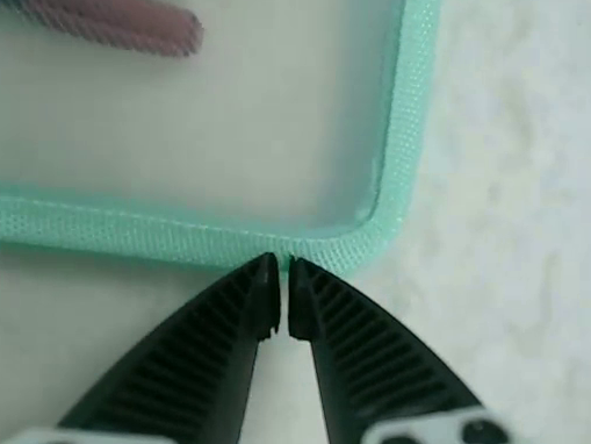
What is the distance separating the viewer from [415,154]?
0.539ft

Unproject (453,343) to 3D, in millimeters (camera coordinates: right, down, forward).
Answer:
(50, 38, 163)

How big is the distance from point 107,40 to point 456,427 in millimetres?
141

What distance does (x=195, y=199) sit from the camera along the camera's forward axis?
16.1 centimetres

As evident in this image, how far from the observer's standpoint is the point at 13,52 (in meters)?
0.161

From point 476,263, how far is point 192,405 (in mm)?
110

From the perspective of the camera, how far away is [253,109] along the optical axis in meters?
0.164

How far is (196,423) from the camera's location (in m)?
0.091

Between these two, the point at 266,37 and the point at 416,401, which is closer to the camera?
the point at 416,401

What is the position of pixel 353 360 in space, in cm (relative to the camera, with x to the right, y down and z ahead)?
(1.1, 2.7, 10.1)

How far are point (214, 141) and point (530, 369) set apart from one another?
0.125 metres

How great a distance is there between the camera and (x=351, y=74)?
6.59 inches

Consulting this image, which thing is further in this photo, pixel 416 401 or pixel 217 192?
pixel 217 192

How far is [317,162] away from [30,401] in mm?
107

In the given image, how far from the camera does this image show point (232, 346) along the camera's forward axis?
0.360 feet

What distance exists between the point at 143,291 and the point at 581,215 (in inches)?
5.70

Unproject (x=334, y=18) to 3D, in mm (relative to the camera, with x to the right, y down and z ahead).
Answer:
(13, -66, 168)

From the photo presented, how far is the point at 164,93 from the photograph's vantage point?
165 millimetres

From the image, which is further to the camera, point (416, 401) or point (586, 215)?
point (586, 215)

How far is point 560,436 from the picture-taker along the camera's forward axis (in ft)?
0.550

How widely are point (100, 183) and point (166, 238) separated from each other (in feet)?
0.090
